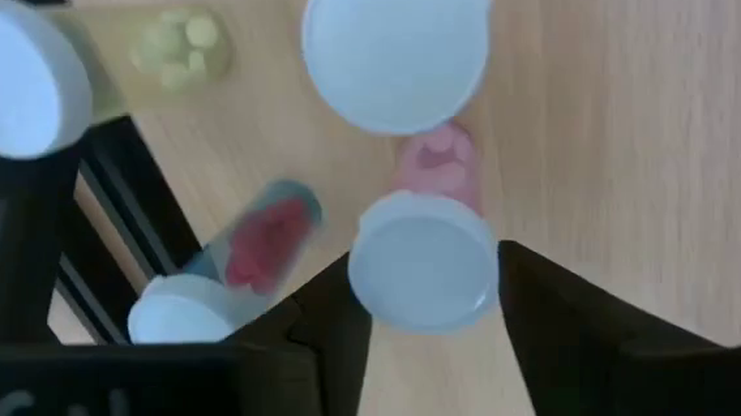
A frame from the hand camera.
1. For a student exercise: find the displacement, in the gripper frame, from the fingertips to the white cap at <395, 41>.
1.0cm to the left, 5.4cm up and 3.7cm back to get there.
